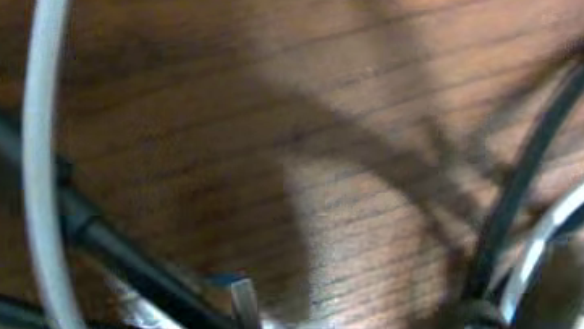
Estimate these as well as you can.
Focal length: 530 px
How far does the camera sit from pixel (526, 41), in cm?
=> Estimated at 10.9 centimetres.
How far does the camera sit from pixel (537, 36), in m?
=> It's roughly 0.109 metres from the lens.
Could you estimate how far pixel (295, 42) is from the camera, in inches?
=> I'd say 3.5 inches.
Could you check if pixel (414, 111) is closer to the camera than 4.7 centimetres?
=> No
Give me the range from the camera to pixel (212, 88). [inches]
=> Its depth is about 3.4 inches.
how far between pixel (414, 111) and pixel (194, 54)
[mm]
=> Somewhere around 44 millimetres.
